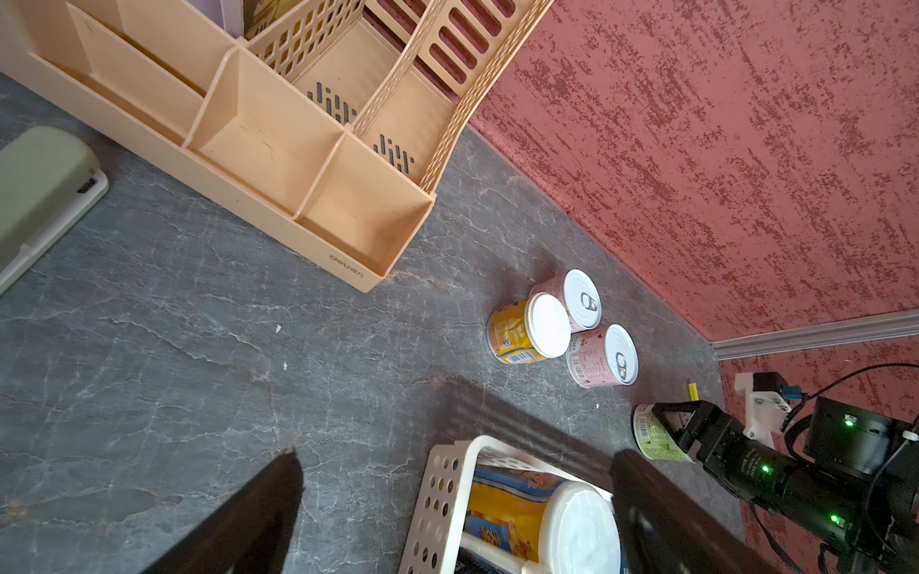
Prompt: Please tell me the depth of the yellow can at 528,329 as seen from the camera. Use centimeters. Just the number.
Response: 34

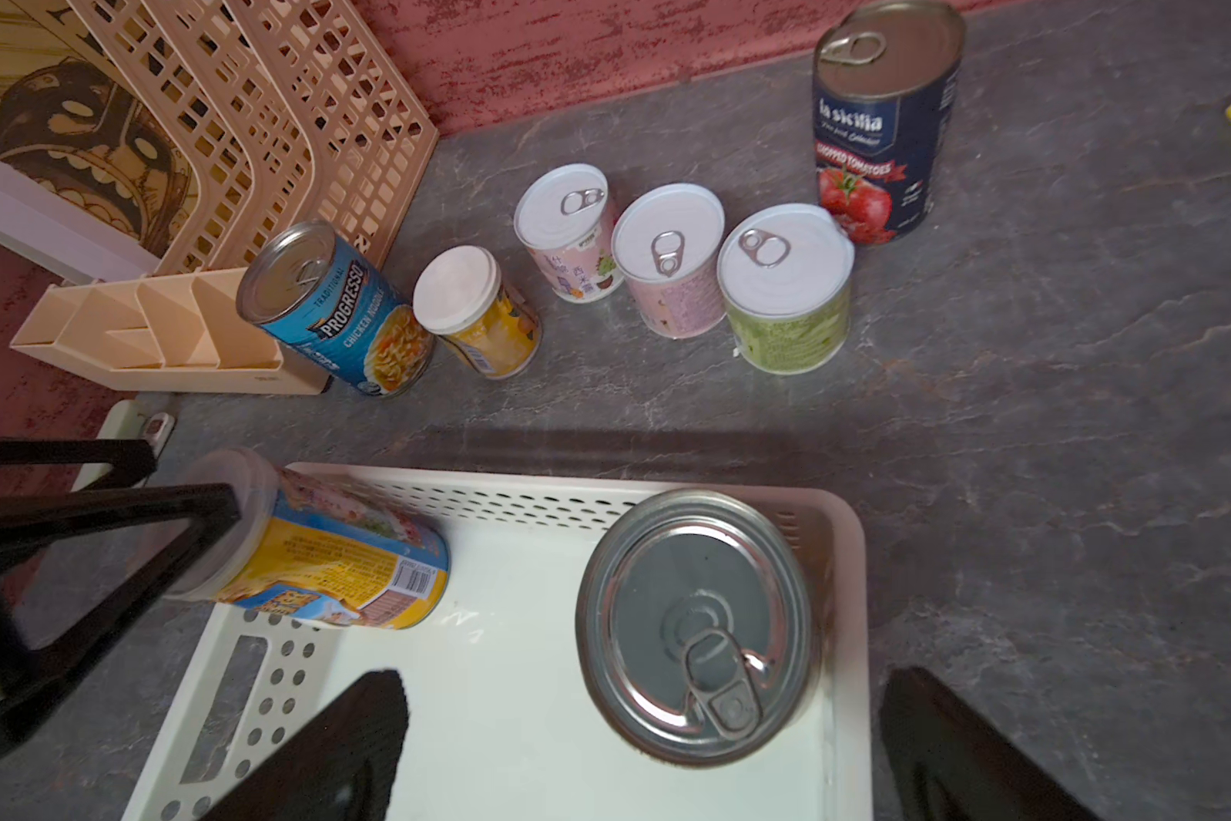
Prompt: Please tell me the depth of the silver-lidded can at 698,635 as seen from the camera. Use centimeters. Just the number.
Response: 18

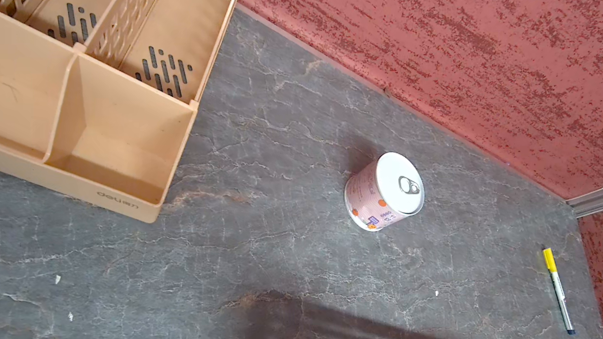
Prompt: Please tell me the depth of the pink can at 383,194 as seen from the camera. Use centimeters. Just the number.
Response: 37

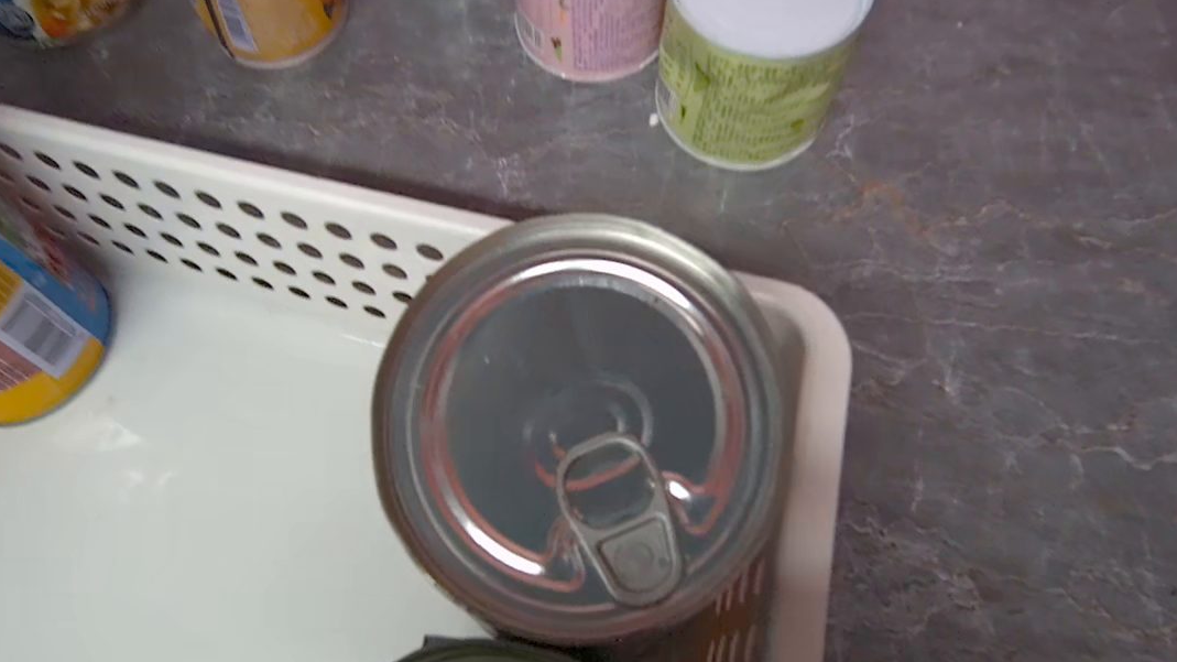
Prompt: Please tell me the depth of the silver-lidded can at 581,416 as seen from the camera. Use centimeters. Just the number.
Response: 15

